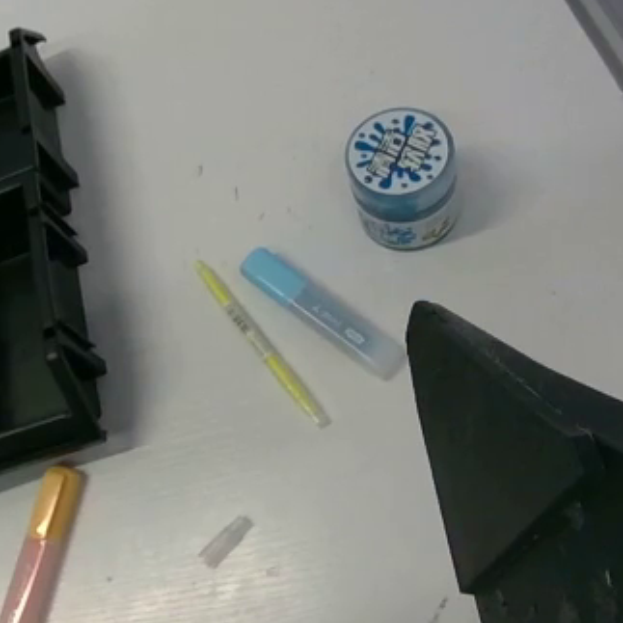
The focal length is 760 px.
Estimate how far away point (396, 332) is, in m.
0.469
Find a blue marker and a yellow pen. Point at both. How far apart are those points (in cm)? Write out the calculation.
Blue marker: at (267, 269), depth ≈ 49.6 cm
Yellow pen: at (270, 355), depth ≈ 48.1 cm
Difference across the image ≈ 5.4 cm
Depth difference = 49.6 − 48.1 = 1.5 cm
Total distance = √(difference across the image² + depth difference²) = √(5.4² + 1.5²) = 5.6 cm
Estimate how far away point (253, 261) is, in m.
0.502
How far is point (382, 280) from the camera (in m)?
0.487
